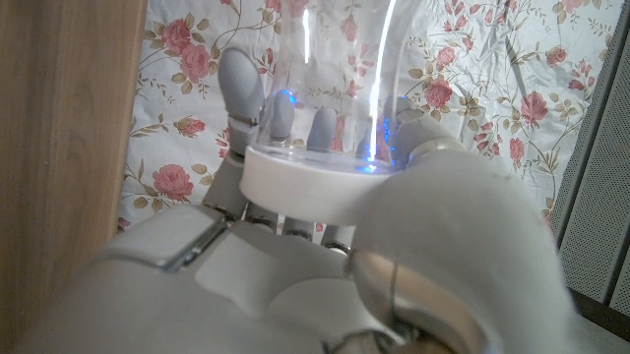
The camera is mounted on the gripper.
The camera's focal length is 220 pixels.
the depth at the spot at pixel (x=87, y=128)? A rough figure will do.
around 0.29 m

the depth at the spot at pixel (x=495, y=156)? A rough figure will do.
around 0.44 m

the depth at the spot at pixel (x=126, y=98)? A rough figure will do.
around 0.35 m

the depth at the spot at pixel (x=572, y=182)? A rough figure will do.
around 0.98 m

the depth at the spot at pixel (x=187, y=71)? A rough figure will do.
around 0.40 m

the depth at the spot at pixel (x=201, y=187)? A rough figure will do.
around 0.40 m

